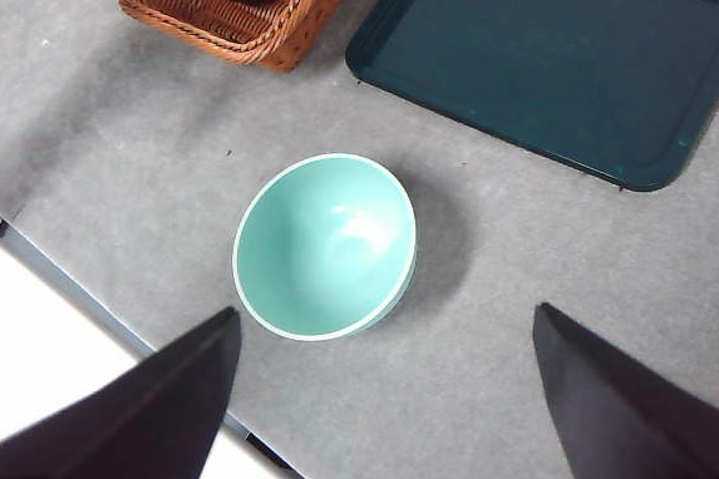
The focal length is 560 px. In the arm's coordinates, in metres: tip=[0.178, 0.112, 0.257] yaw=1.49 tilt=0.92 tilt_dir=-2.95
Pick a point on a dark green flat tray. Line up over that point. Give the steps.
Dark green flat tray: at (559, 44)
Where the gripper would land: (522, 433)
Gap right in the image ≈ 0.055 m
Gap up in the image ≈ 0.258 m
Image right, in the arm's axes = (cos(yaw), sin(yaw)) = (cos(1.49), sin(1.49)) = (0.081, 0.997)
Image up, in the arm's axes = (-sin(yaw), cos(yaw)) = (-0.997, 0.081)
Move = gap right * image right + gap up * image up = 0.055 * (0.081, 0.997) + 0.258 * (-0.997, 0.081) = (-0.253, 0.076) m
Target = tip + move = (0.178, 0.112) + (-0.253, 0.076) = (-0.075, 0.188) m
Length of the move = sqrt((-0.253)^2 + 0.076^2) = 0.264 m
Lined up to begin with (within 0.02 m)? 0.264 >= 0.02, so no
